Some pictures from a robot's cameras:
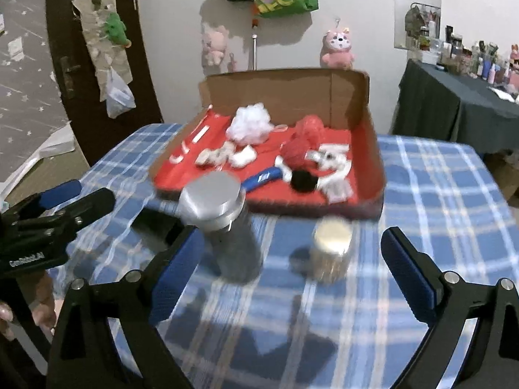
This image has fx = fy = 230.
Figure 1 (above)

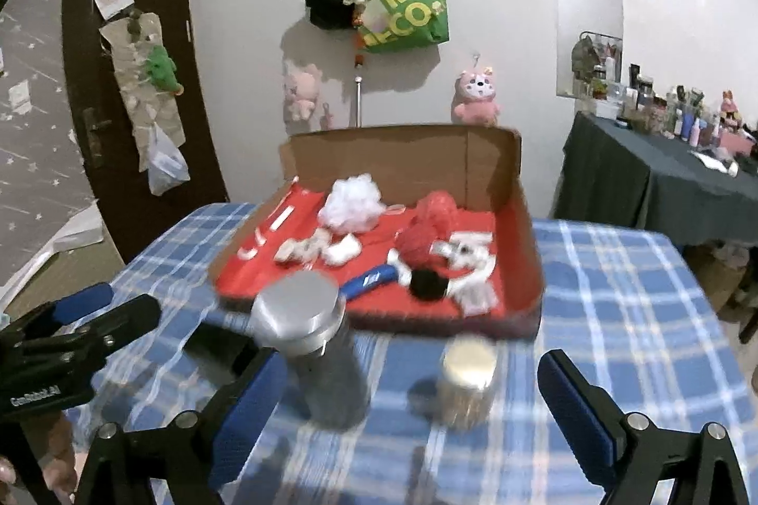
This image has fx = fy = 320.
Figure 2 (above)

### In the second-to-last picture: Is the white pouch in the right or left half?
left

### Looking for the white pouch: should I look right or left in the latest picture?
left

